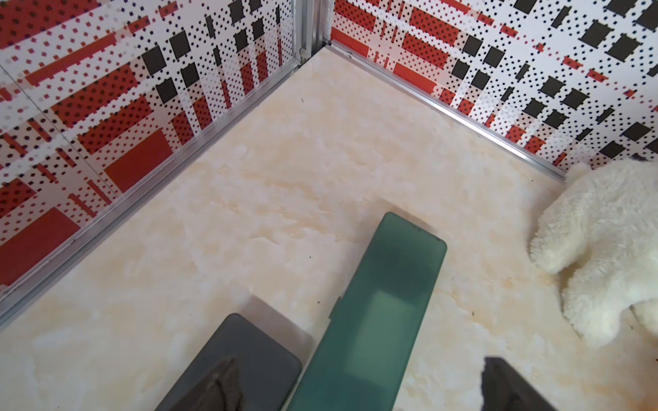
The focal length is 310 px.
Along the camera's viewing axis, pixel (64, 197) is 30.6 cm out.
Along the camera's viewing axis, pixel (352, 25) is 45.2 cm out.
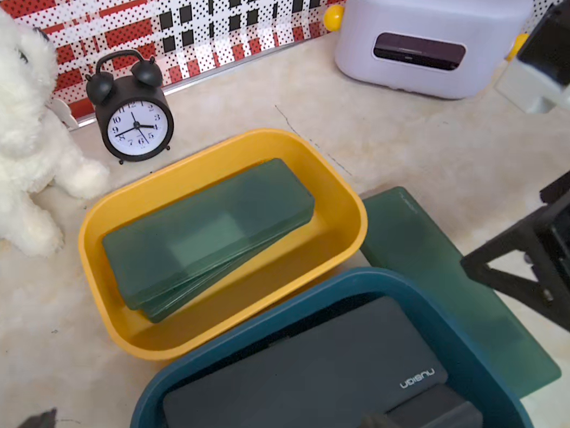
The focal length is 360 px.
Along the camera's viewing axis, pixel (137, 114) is 39.9 cm out.
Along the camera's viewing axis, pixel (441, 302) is 35.1 cm out.
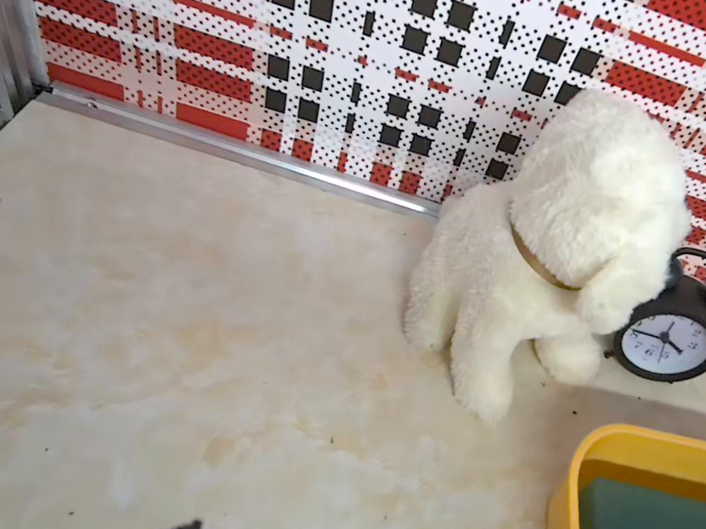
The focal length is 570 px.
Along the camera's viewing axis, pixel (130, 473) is 37.5 cm out.
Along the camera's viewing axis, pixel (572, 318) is 37.5 cm out.
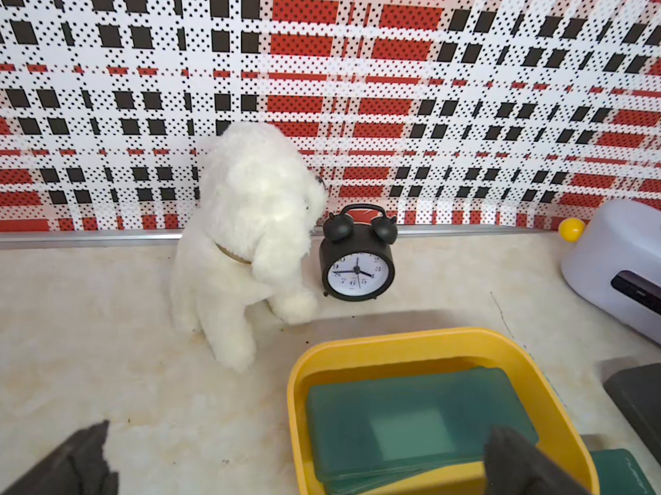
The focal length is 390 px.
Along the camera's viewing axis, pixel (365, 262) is 47.2 cm out.
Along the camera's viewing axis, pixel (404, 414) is 36.5 cm out.
